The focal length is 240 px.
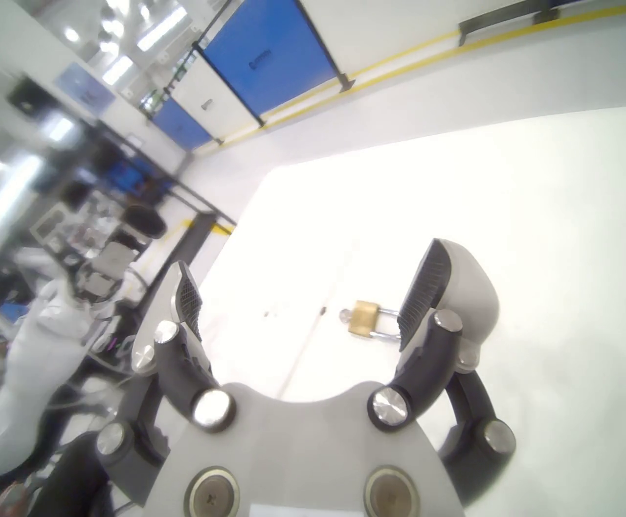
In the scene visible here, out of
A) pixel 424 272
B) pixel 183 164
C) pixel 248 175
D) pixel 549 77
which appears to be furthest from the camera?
pixel 183 164

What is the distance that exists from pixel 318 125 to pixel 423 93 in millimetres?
1008

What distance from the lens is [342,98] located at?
2206mm

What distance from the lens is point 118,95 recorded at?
3.774m

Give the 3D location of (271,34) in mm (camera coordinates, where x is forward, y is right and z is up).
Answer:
(2101, -323, 2008)

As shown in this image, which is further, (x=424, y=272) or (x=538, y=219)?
(x=538, y=219)

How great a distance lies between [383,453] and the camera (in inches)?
1.96

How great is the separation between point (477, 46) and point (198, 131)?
401.0 centimetres

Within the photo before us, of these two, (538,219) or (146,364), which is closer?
(146,364)

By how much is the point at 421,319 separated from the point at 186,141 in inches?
208.58

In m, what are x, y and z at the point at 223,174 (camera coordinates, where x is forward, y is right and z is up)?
(3.278, -1.166, 1.046)

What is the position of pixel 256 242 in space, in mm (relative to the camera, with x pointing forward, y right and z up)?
(579, -125, 17)

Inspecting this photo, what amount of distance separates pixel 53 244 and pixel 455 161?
594 mm

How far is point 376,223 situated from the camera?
38.4cm

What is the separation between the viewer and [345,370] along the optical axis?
0.971 ft

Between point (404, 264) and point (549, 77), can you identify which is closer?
point (404, 264)

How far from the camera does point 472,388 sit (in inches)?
2.98

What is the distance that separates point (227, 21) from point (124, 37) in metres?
2.171

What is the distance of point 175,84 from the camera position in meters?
3.249

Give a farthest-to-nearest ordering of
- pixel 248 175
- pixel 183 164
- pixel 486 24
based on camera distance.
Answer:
pixel 183 164, pixel 248 175, pixel 486 24

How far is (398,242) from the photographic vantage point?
34.1cm

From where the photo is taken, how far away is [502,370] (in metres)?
0.206

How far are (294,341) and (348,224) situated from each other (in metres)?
0.216
